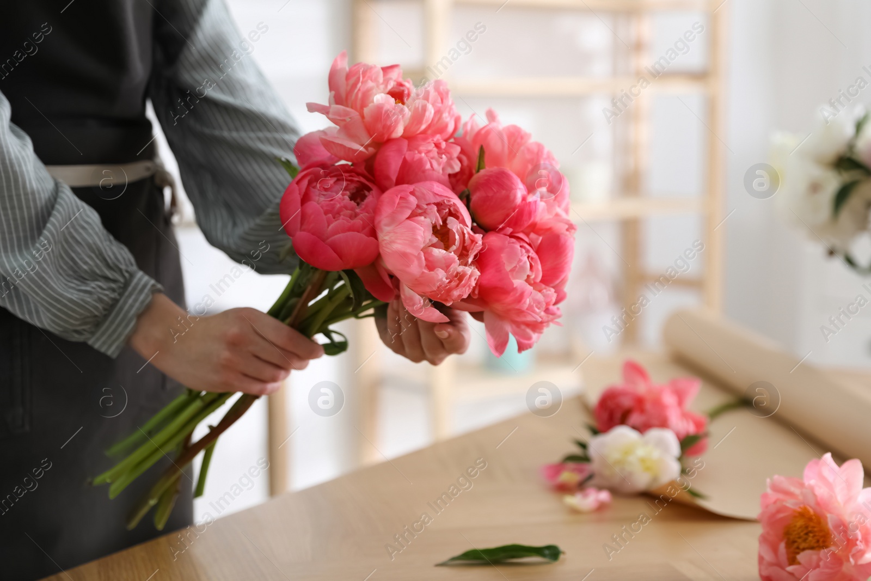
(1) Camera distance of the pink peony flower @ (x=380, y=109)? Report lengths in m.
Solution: 0.930 m
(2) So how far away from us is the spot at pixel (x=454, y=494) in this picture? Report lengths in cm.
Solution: 123.7 cm
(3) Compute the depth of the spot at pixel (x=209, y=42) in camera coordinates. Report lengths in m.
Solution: 1.268 m
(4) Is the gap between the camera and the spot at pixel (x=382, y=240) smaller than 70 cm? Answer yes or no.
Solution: no
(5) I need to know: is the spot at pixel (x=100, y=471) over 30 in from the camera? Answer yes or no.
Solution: yes
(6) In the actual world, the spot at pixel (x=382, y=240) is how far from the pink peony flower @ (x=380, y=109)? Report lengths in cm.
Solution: 11.7 cm
